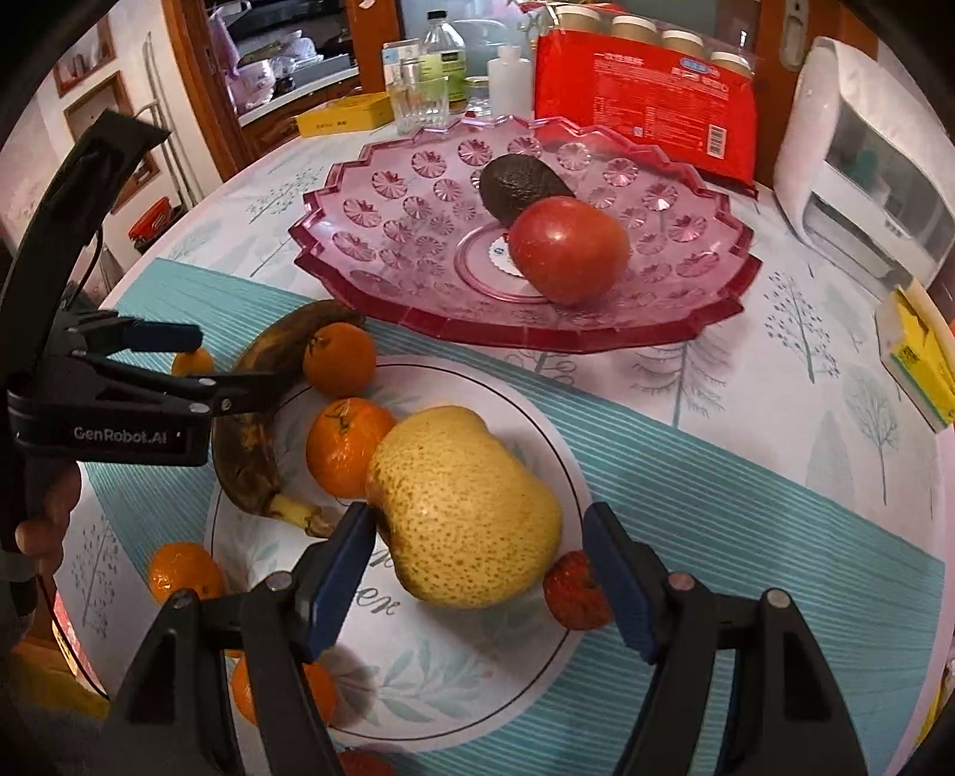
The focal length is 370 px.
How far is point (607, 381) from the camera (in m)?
0.19
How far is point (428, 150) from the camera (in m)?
0.24
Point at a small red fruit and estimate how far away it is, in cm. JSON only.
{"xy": [573, 591], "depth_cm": 11.8}
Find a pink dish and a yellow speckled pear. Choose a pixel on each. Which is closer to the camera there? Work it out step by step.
Pink dish: pixel (382, 227), depth ≈ 21.6 cm
Yellow speckled pear: pixel (465, 508), depth ≈ 9.3 cm
Depths: 9.3 < 21.6
Answer: yellow speckled pear
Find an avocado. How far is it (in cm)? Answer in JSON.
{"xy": [519, 185], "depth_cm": 21.0}
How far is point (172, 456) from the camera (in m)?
0.09
